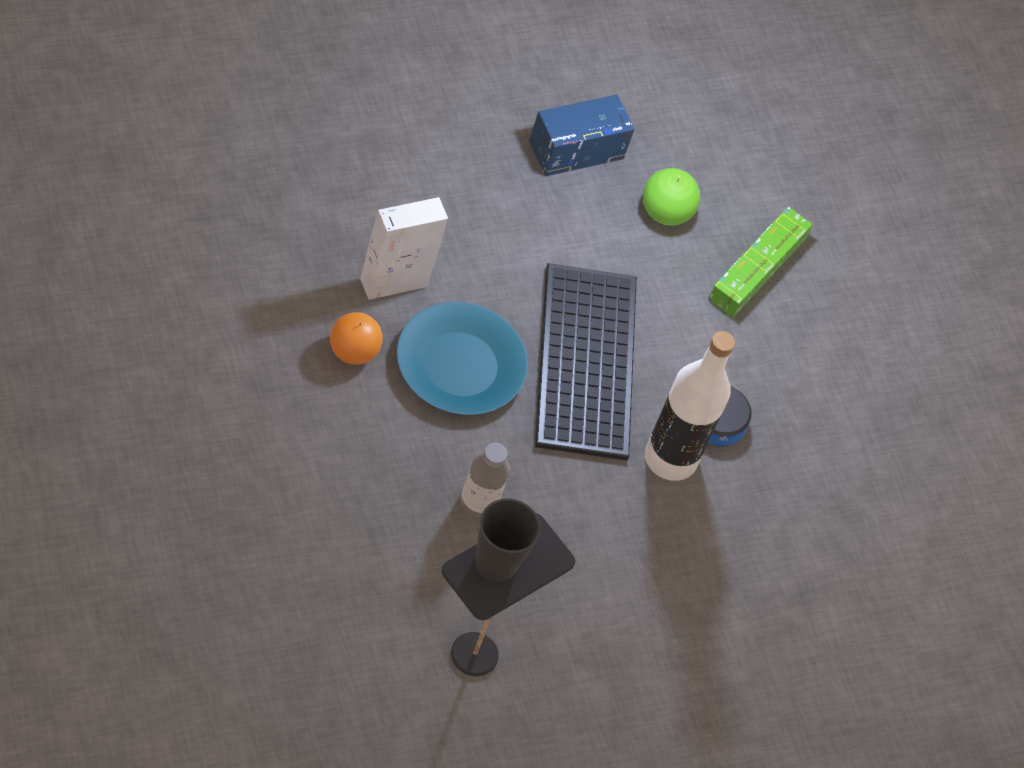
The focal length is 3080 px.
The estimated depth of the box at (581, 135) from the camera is 442 centimetres.
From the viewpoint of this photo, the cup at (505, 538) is 382 centimetres away.
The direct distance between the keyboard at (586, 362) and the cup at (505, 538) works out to 54 centimetres.
